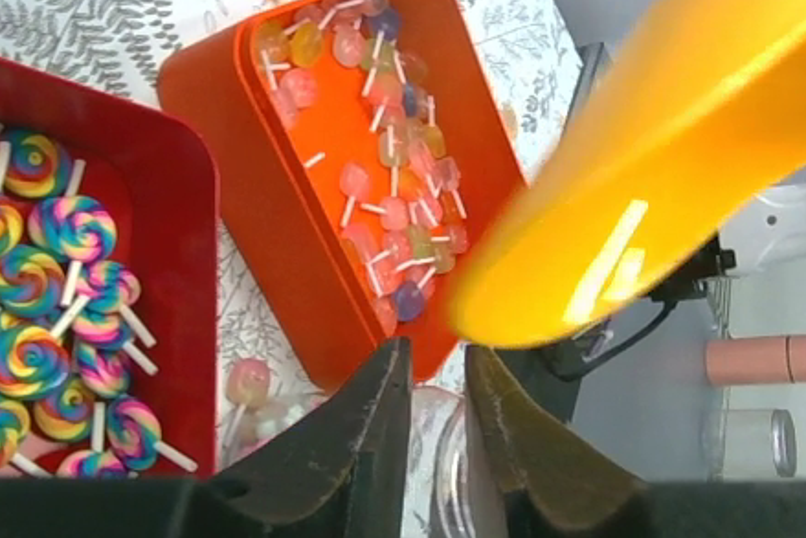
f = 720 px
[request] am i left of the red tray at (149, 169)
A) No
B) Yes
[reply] A
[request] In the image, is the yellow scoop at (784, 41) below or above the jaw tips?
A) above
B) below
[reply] A
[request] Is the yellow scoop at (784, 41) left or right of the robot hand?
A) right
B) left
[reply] A
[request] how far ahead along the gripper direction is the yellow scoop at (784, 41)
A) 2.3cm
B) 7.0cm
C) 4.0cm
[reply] A
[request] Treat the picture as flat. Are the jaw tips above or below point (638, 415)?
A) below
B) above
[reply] B
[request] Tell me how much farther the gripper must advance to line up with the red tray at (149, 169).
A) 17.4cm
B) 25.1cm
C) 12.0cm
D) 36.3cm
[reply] C
